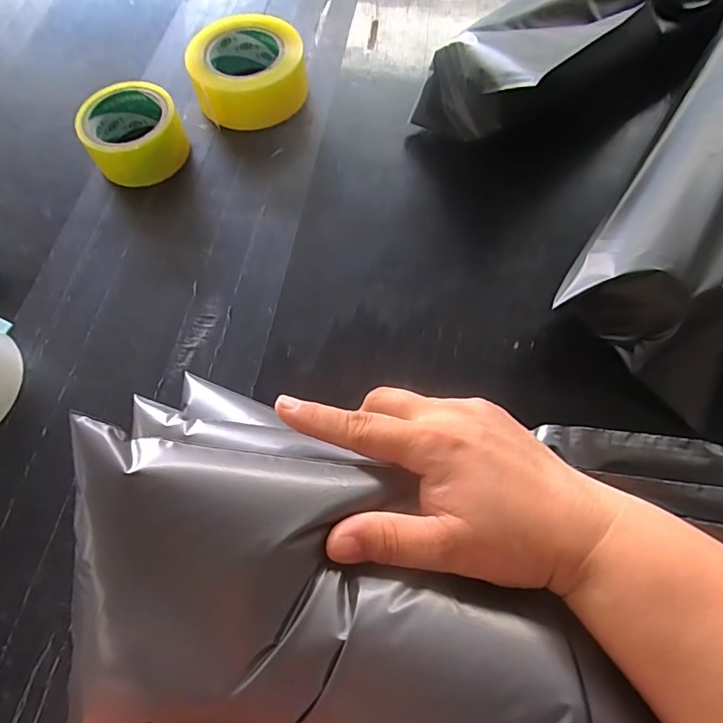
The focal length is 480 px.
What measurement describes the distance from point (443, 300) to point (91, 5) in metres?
0.555

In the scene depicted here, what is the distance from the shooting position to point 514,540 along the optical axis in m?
0.212

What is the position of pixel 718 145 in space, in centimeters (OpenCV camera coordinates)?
(27.0, -16.3, 37.5)

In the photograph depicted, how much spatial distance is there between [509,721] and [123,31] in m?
0.726

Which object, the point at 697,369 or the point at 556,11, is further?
the point at 556,11

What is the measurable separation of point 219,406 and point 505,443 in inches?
7.77

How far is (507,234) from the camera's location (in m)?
0.465

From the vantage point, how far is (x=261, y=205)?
477mm

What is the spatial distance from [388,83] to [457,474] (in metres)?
0.478

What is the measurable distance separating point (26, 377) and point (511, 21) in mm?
523

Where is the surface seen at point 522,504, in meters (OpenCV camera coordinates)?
(0.071, 0.064, 0.215)

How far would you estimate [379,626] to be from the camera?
20.0 cm

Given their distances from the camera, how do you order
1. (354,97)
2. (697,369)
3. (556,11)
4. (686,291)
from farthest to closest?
(354,97)
(556,11)
(697,369)
(686,291)

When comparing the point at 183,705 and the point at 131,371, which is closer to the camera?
the point at 183,705

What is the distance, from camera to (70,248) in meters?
0.454

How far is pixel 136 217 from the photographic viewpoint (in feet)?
1.545

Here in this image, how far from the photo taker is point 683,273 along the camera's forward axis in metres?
0.337

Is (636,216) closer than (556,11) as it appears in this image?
Yes

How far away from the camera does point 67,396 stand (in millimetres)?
392

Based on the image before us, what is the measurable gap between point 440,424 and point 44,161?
1.638 ft

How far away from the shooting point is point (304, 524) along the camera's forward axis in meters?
0.211

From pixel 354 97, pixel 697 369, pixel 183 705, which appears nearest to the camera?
pixel 183 705

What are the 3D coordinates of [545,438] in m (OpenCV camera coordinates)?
(0.116, 0.049, 0.306)
